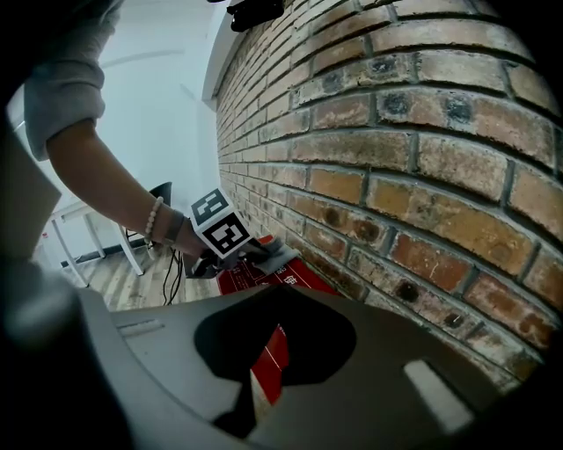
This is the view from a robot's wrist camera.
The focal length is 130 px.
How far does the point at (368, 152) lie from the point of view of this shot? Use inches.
6.1 in
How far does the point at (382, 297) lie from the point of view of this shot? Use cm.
17.4 cm
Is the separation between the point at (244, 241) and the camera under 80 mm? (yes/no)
no
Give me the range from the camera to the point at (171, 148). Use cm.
93.5 cm
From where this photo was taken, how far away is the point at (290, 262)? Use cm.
31.1 cm
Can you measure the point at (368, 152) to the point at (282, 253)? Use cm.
27.3 cm
